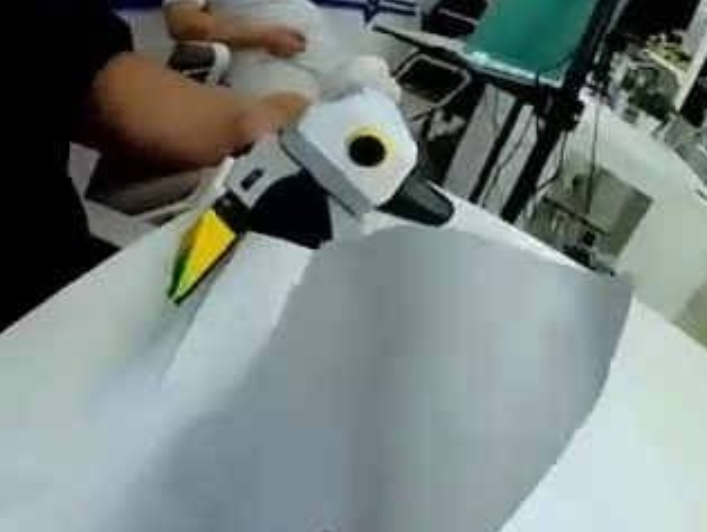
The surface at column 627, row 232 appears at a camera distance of 172.9 centimeters.
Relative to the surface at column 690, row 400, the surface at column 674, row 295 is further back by 126.1 centimeters.
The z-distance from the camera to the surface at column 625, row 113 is 260.2 centimeters.
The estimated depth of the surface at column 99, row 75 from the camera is 37.6 centimeters.
